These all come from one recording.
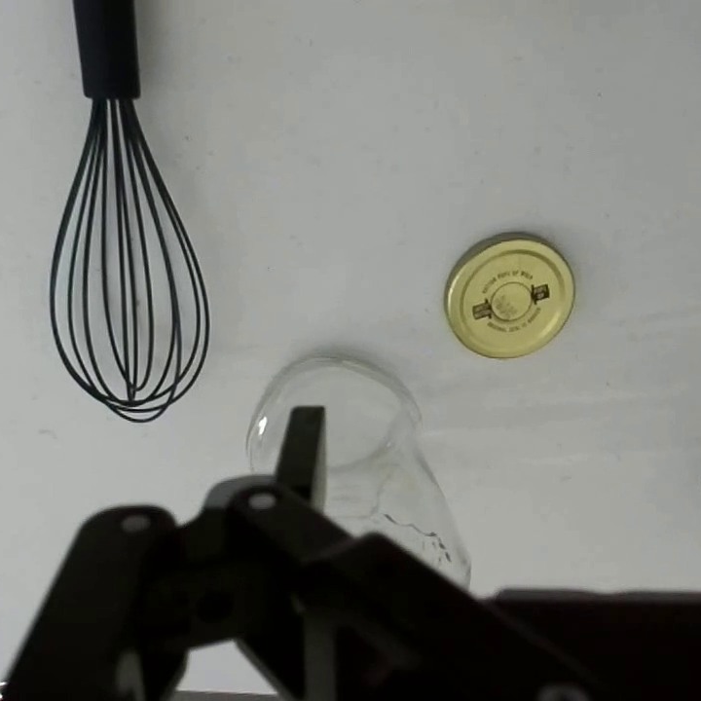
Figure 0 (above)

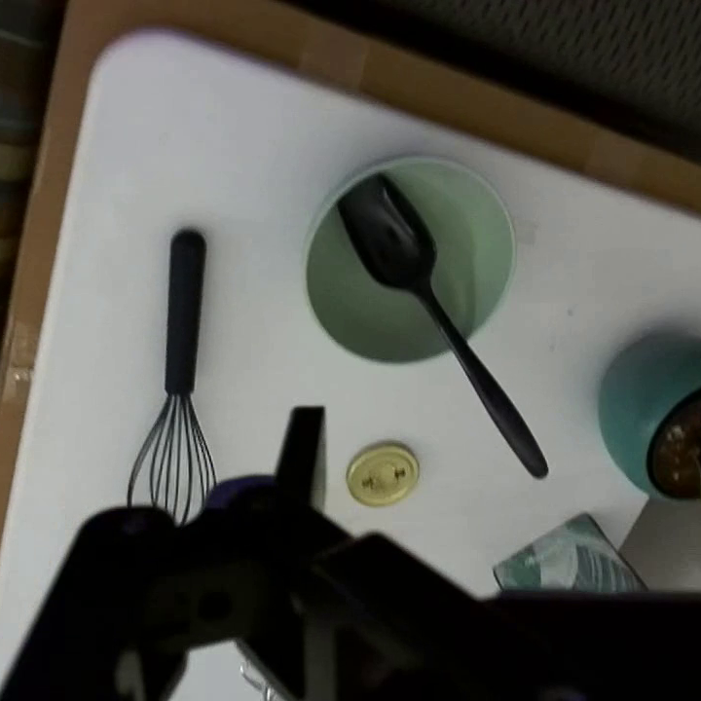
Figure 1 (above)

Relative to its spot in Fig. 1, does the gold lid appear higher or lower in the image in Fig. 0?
Higher

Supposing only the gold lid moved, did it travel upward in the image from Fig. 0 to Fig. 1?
No

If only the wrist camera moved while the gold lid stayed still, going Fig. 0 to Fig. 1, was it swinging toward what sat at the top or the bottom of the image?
The top

